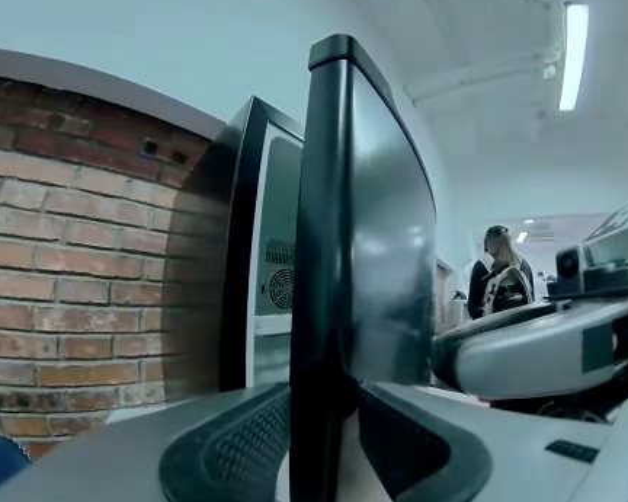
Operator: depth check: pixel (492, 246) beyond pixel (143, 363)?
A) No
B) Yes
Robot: B) Yes
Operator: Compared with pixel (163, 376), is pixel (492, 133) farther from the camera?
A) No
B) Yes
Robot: B) Yes
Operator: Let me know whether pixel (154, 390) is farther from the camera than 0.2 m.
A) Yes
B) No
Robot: A) Yes
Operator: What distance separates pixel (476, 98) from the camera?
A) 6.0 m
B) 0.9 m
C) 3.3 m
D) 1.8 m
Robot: D) 1.8 m
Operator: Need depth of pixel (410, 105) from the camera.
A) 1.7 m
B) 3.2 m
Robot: A) 1.7 m
